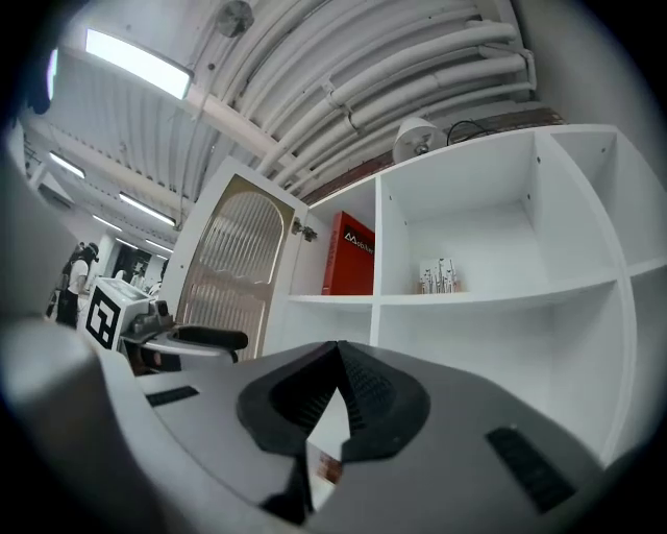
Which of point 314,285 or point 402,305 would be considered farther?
point 314,285

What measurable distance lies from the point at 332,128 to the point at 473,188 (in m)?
0.823

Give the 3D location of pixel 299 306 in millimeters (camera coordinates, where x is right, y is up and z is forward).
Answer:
(-113, -120, 463)

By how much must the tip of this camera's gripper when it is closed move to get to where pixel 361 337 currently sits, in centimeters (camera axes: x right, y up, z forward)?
(8.9, -18.6, 39.7)

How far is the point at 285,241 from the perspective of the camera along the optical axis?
0.458m

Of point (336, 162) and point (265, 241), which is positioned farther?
point (336, 162)

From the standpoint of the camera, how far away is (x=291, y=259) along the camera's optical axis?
1.531 ft

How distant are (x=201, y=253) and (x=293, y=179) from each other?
1.114m

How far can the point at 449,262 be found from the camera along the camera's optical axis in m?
0.363

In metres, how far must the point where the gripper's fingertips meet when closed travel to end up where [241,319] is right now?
0.328

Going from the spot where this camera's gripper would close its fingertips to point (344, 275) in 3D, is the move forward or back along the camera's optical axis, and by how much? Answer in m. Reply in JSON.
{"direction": "forward", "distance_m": 0.300}

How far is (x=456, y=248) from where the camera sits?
39.3 cm

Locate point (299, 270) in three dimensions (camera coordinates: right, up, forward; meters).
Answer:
(-0.116, -0.013, 0.484)

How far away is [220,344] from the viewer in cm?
13.4

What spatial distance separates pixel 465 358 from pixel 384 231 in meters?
0.380

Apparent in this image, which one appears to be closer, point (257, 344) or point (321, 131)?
point (257, 344)

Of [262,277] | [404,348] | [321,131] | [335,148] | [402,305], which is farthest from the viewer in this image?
[321,131]

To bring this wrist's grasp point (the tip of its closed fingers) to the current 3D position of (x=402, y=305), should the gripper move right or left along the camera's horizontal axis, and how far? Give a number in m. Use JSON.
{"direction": "right", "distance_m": 0.112}

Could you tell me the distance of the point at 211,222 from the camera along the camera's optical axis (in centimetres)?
30.8

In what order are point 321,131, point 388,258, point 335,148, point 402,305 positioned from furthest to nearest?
point 321,131 → point 335,148 → point 388,258 → point 402,305

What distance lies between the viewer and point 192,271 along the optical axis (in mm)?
269

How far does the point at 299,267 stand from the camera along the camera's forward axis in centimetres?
48.6

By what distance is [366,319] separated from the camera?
51.7 centimetres

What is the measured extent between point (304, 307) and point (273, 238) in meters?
0.228

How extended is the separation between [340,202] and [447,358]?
1.786 feet

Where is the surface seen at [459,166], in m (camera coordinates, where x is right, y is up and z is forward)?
(0.287, 0.235, 0.278)

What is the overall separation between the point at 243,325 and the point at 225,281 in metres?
0.115
